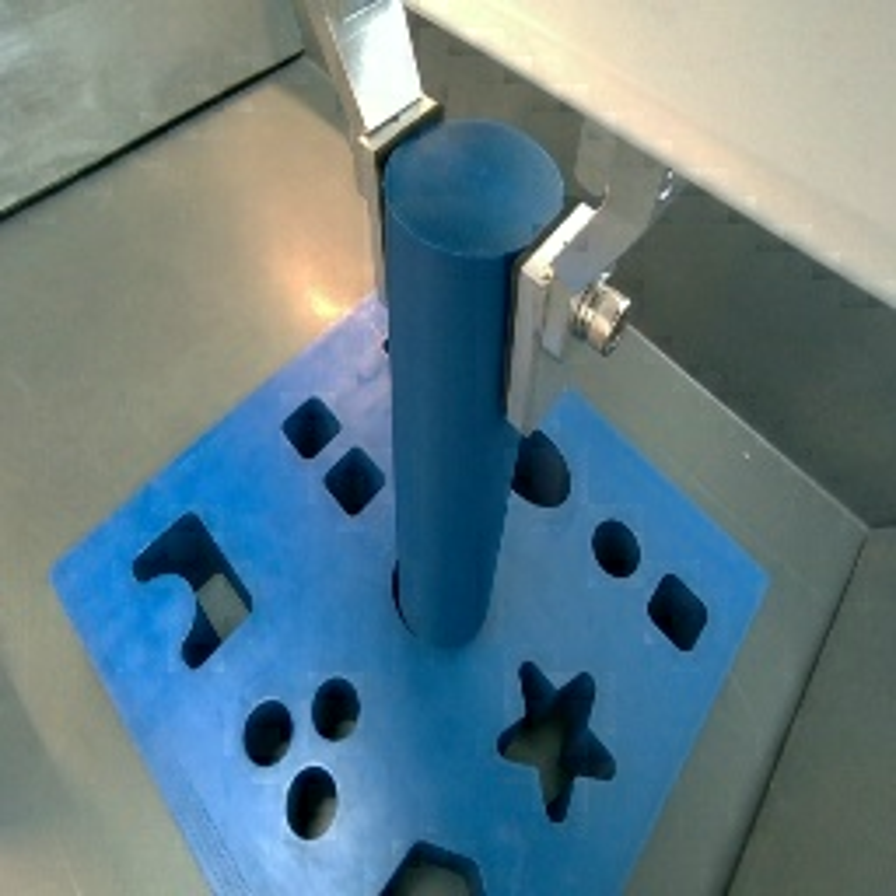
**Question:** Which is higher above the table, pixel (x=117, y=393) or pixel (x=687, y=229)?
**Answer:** pixel (x=687, y=229)

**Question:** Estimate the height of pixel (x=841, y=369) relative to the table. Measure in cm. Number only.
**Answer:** 5.4

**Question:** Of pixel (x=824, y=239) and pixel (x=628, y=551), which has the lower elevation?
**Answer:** pixel (x=628, y=551)

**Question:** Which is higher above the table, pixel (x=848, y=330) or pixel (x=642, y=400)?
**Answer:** pixel (x=848, y=330)

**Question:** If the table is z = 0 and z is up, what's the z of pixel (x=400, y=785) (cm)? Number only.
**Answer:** 5.0

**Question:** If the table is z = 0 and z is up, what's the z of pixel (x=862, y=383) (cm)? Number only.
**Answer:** 5.5

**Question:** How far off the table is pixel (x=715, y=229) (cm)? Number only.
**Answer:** 7.2

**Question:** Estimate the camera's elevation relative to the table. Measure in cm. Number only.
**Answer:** 27.3

